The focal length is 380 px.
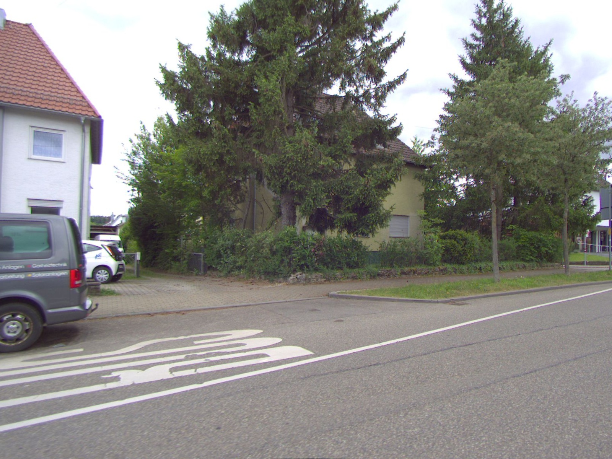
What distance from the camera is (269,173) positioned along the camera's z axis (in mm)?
12382

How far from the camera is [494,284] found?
11.8m

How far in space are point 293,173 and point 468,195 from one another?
35.7ft

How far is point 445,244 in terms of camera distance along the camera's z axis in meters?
16.1

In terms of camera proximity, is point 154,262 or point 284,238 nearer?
point 284,238

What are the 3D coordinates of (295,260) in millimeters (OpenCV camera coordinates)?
(-332, 1005, 12647)

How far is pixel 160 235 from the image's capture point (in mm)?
25471

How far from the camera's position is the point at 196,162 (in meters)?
15.7

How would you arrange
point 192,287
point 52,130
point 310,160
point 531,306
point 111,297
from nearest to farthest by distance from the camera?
point 531,306, point 111,297, point 192,287, point 310,160, point 52,130

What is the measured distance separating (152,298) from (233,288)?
7.99 feet

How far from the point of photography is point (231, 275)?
15127 millimetres

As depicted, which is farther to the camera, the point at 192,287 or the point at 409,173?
the point at 409,173

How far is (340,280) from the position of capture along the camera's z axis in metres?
12.6

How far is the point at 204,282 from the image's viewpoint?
41.0 ft

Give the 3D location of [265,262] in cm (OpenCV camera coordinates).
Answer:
(-143, 112, 1332)

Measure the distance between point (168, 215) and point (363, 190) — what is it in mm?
15064

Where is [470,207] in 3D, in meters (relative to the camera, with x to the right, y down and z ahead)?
(9.06, -1.16, 20.56)

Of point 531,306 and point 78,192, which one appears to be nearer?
point 531,306

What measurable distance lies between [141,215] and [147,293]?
55.9ft

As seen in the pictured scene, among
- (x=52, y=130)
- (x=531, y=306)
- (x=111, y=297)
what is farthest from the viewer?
(x=52, y=130)

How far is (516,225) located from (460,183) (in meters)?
3.81

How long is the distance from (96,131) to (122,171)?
19.6 ft

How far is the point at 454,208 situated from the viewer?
20234 mm
